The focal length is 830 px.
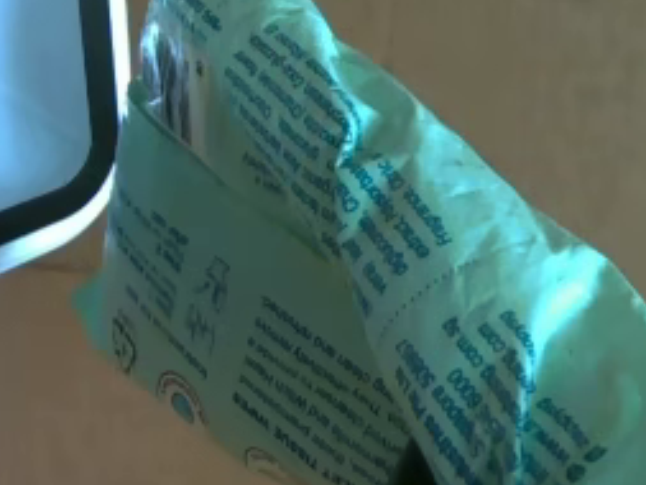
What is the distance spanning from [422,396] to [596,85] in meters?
0.17

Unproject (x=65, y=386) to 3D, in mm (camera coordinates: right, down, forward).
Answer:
(-80, 45, 299)

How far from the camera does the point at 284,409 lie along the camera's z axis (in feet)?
0.35

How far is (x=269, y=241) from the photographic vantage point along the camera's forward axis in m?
0.10

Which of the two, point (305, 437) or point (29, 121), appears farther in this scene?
point (29, 121)

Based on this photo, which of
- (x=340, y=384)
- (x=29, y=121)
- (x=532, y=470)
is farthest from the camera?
(x=29, y=121)

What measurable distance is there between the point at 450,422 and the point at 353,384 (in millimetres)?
25

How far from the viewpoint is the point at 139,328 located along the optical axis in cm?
12.8

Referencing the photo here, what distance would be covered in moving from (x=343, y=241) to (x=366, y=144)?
0.42 inches

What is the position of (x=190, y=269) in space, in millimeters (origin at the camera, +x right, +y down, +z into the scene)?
(-17, 3, 116)

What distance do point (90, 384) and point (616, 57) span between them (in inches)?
7.76

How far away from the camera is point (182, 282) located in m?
0.12

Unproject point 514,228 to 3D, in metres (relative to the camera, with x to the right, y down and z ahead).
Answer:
(0.019, -0.001, 0.081)

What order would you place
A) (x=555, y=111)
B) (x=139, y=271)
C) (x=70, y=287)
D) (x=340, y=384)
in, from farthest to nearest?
(x=70, y=287), (x=555, y=111), (x=139, y=271), (x=340, y=384)

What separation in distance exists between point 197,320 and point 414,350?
0.04 metres

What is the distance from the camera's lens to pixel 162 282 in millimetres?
122

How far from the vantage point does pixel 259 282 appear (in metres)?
0.11

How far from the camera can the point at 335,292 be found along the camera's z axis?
0.322 ft

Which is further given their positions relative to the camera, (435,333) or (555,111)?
(555,111)

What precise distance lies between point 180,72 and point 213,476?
0.692ft

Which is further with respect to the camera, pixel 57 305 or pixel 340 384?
pixel 57 305

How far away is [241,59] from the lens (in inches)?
4.03

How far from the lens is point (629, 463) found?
0.225ft
